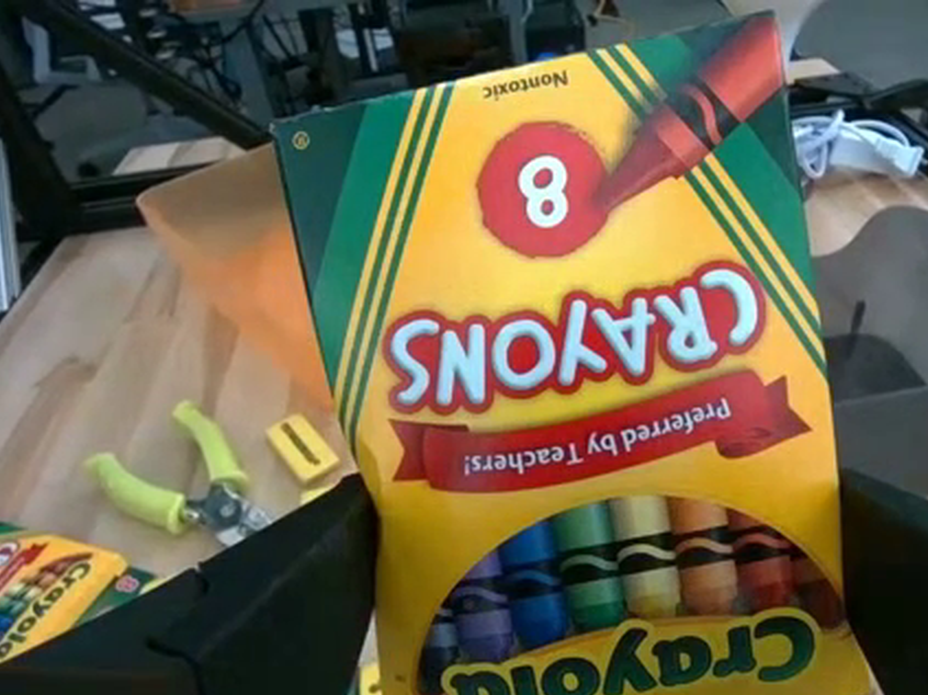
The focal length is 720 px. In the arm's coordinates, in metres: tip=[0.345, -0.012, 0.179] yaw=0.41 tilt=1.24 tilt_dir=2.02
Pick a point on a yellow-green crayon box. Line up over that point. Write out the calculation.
Yellow-green crayon box: pixel (549, 226)
Going straight down, the gripper lands at: (618, 512)
Gap right in the image ~ -0.005 m
Gap up in the image ~ 0.015 m
Image right, in the arm's axes = (cos(yaw), sin(yaw)) = (cos(0.41), sin(0.41)) = (0.917, 0.399)
Image up, in the arm's axes = (-sin(yaw), cos(yaw)) = (-0.399, 0.917)
Move = gap right * image right + gap up * image up = -0.005 * (0.917, 0.399) + 0.015 * (-0.399, 0.917) = (-0.011, 0.012) m
Target = tip + move = (0.345, -0.012) + (-0.011, 0.012) = (0.334, 0.000) m
Length of the move = sqrt((-0.011)**2 + 0.012**2) = 0.016 m
Lined up to begin with (within 0.02 m)? 0.016 < 0.02, so yes
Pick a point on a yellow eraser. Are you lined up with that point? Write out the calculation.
Yellow eraser: pixel (312, 459)
Going straight down, the gripper lands at: (618, 512)
Gap right in the image ~ -0.156 m
Gap up in the image ~ 0.194 m
Image right, in the arm's axes = (cos(yaw), sin(yaw)) = (cos(0.41), sin(0.41)) = (0.917, 0.399)
Image up, in the arm's axes = (-sin(yaw), cos(yaw)) = (-0.399, 0.917)
Move = gap right * image right + gap up * image up = -0.156 * (0.917, 0.399) + 0.194 * (-0.399, 0.917) = (-0.220, 0.116) m
Target = tip + move = (0.345, -0.012) + (-0.220, 0.116) = (0.125, 0.104) m
Length of the move = sqrt((-0.220)**2 + 0.116**2) = 0.249 m
Lined up (within 0.02 m)? 0.249 >= 0.02, so no
